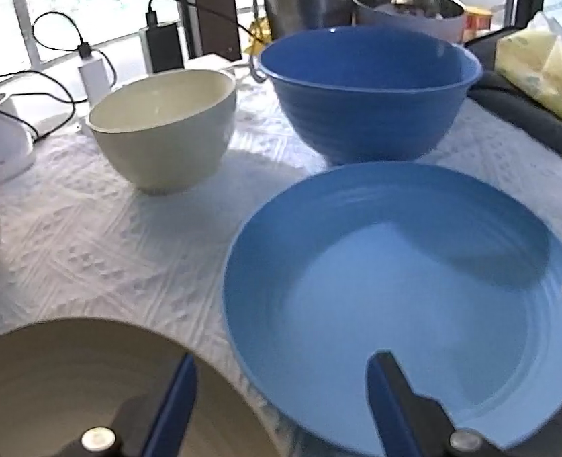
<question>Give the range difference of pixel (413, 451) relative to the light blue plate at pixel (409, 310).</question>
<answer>About -136 mm.</answer>
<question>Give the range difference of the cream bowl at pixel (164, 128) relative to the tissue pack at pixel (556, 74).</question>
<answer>About -65 mm.</answer>
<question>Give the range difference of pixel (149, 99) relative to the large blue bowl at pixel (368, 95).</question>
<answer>About 111 mm.</answer>
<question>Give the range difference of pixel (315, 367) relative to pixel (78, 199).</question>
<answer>About -127 mm.</answer>
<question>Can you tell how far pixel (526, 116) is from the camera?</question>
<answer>Pixel (526, 116) sits about 342 mm away.</answer>
